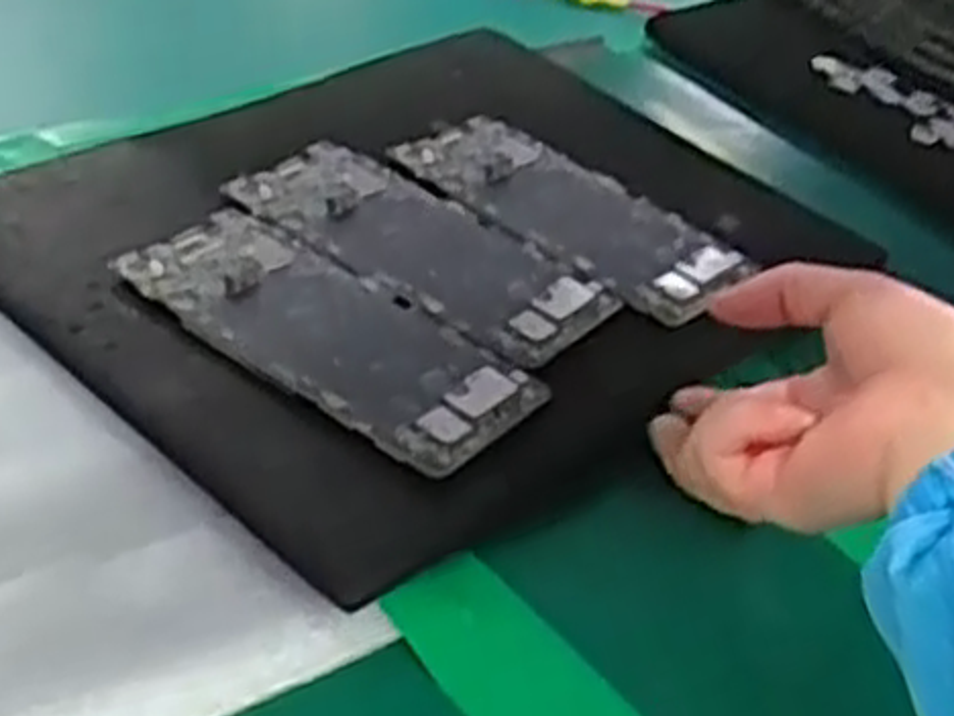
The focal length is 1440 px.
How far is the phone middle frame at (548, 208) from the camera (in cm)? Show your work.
Edges: (417, 138), (705, 308)
Physical span ≈ 14.4 cm
Apparent span = √((705 - 417)² + (308 - 138)²) = 334 px
Distance = focal length × physical span / apparent span = 1440 × 14.4 / 334 = 62.1 cm
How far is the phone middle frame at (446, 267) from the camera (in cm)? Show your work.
Edges: (276, 164), (583, 336)
Physical span ≈ 14.4 cm
Apparent span = √((583 - 276)² + (336 - 164)²) = 352 px
Distance = focal length × physical span / apparent span = 1440 × 14.4 / 352 = 58.9 cm
